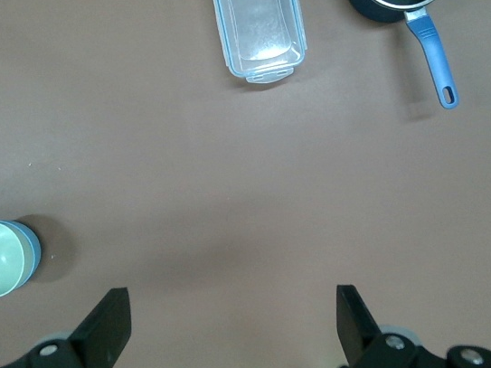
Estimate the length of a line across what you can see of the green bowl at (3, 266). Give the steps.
Actual size ≈ 14.0 cm
Edge pixels: (3, 221), (3, 295)
Size in the image = 295 − 221 = 74 px
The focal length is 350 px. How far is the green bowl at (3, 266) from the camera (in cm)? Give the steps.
Distance = focal length × actual size ÷ size in the image = 350 × 14.0 ÷ 74 = 66.2 cm
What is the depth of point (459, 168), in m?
0.661
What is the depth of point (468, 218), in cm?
66.8
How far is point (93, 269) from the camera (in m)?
0.691
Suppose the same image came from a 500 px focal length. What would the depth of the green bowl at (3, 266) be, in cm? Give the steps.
Distance = focal length × actual size ÷ size in the image = 500 × 14.0 ÷ 74 = 94.6 cm
